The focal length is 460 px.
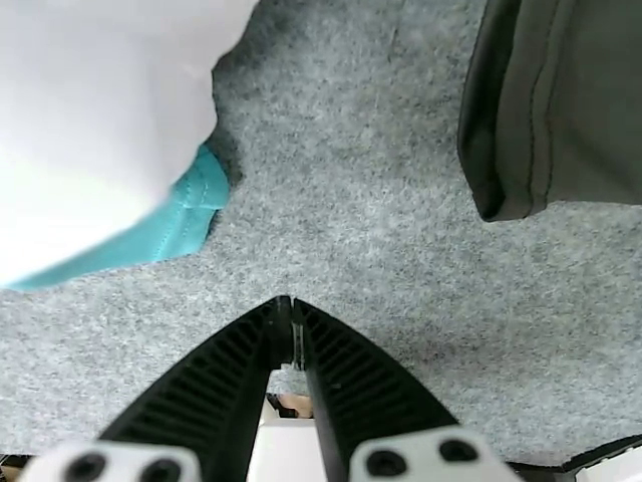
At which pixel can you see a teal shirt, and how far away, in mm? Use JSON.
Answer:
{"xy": [150, 235], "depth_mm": 145}

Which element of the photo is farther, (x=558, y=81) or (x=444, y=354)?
(x=444, y=354)

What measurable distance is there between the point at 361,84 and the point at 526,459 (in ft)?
0.78

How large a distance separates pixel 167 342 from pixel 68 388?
0.06m

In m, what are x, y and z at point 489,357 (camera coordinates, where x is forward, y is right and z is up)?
(0.210, 0.083, -0.056)

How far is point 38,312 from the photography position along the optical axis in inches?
7.55

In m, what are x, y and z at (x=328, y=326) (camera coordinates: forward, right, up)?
(0.115, 0.005, -0.023)

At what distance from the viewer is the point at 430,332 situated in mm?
200

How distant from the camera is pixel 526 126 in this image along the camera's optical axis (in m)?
0.12

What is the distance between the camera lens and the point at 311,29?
0.13m

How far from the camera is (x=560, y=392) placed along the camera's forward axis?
8.87 inches

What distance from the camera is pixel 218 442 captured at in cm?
7.9

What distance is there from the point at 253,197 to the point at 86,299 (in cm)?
8.6

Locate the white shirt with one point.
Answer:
[90, 121]

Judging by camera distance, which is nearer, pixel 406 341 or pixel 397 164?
pixel 397 164

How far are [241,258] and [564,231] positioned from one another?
0.12m

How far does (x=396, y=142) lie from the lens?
14.8 centimetres

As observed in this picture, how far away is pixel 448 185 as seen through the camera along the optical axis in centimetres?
15.8

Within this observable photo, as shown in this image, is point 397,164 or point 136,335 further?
point 136,335
